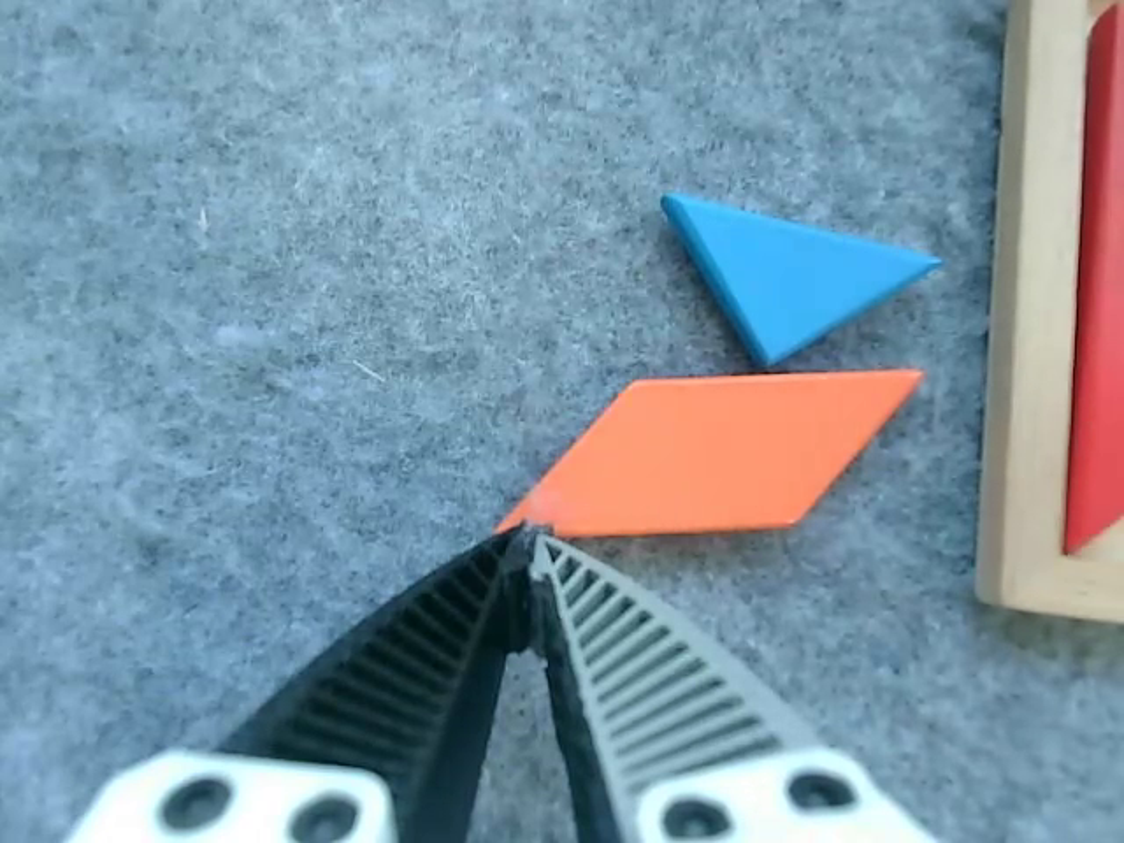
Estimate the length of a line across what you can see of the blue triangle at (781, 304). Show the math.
Real size ≈ 2.4 cm
Opposite edges: (766, 366), (801, 224)
Size in pixels = √((801 - 766)² + (366 - 224)²) = 146 px
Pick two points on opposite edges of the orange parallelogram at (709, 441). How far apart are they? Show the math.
Real size ≈ 2.5 cm
Opposite edges: (707, 376), (713, 530)
Size in pixels = √((713 - 707)² + (530 - 376)²) = 154 px
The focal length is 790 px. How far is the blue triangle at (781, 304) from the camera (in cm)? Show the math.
Depth = focal length × real size / size in pixels = 790 × 2.4 / 146 = 13.0 cm
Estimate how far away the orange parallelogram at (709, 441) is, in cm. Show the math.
Depth = focal length × real size / size in pixels = 790 × 2.5 / 154 = 12.8 cm
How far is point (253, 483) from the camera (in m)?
0.136
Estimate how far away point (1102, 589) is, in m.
0.126
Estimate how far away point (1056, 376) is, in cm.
12.9
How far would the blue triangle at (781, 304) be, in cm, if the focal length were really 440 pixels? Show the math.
Depth = focal length × real size / size in pixels = 440 × 2.4 / 146 = 7.2 cm
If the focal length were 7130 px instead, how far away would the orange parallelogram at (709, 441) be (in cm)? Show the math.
Depth = focal length × real size / size in pixels = 7130 × 2.5 / 154 = 115.7 cm
